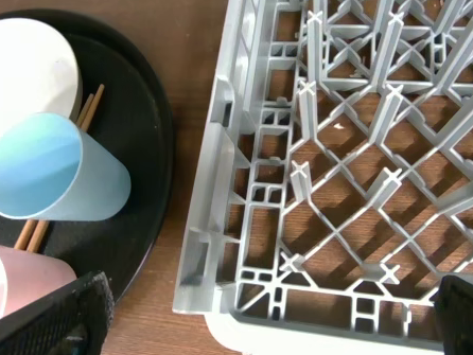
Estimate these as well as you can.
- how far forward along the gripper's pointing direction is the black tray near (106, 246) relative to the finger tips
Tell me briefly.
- The black tray near (106, 246): 7 inches.
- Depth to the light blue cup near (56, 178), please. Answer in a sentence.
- I'd estimate 11 inches.
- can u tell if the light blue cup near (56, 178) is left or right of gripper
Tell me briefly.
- left
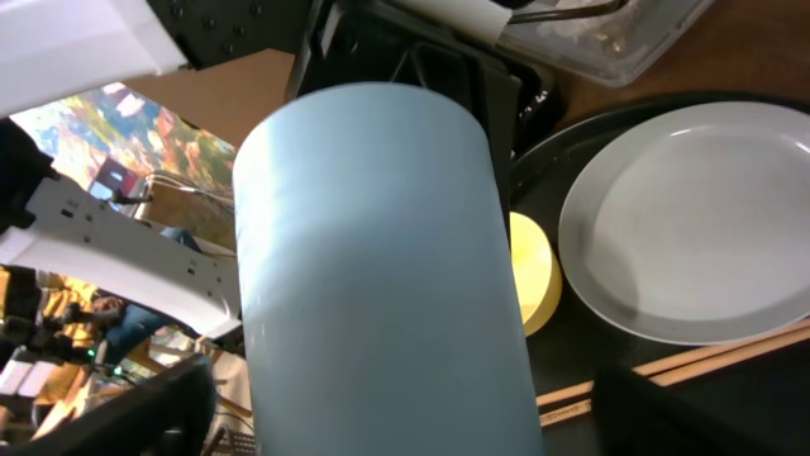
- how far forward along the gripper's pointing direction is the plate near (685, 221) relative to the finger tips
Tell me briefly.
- The plate near (685, 221): 9 inches.
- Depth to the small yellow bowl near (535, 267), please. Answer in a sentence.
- I'd estimate 14 inches.
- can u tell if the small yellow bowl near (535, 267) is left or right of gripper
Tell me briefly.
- right
